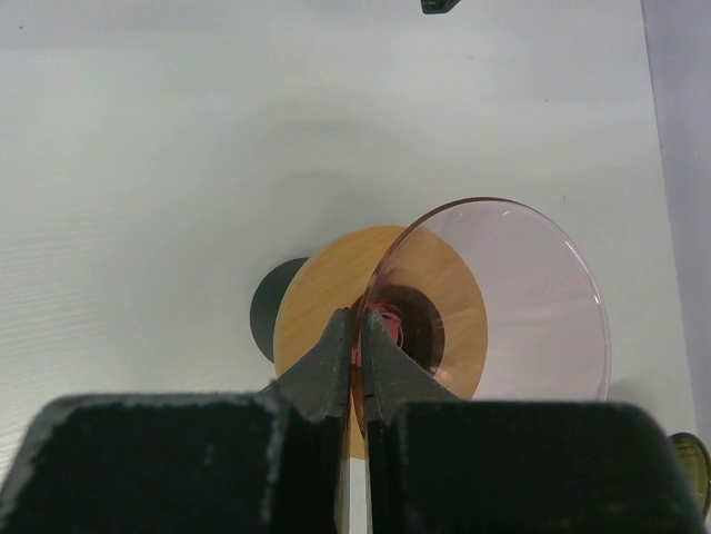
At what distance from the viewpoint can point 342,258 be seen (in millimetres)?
208

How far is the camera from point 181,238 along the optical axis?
0.32 m

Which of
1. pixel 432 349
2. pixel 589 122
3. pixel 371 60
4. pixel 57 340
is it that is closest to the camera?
pixel 432 349

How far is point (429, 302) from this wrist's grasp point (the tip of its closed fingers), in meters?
0.06

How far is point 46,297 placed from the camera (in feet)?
0.93

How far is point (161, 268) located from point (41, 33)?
173 mm

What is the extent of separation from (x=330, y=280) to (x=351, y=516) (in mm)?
257

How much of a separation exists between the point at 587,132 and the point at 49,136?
51.0cm

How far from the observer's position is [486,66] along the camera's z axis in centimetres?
42.6

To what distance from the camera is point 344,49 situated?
368 millimetres

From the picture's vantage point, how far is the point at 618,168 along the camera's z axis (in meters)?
0.50

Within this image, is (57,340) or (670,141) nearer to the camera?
(57,340)

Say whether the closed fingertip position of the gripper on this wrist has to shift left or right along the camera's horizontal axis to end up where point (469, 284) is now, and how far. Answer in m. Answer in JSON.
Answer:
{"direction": "right", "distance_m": 0.052}

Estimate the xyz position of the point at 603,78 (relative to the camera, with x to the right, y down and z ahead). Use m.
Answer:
(0.290, -0.214, 0.494)

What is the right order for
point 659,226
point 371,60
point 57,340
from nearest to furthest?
point 57,340 < point 371,60 < point 659,226

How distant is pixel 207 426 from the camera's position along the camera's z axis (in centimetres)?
3.1

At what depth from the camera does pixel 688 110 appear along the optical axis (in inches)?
20.40

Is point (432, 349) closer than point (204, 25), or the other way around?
point (432, 349)

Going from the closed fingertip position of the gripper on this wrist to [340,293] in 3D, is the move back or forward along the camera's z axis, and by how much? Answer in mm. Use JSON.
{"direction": "forward", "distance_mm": 57}

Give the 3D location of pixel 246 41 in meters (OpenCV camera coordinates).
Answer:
(-0.086, -0.174, 0.336)

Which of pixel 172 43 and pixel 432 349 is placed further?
pixel 172 43

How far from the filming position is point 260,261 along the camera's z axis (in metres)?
0.34

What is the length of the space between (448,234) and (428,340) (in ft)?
0.19

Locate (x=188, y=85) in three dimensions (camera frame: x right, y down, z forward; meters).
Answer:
(-0.125, -0.133, 0.320)

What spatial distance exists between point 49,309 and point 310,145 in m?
0.22

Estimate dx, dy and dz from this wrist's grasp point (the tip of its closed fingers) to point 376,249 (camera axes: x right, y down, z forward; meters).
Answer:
(0.011, -0.024, 0.065)

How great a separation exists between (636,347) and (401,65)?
42.0cm
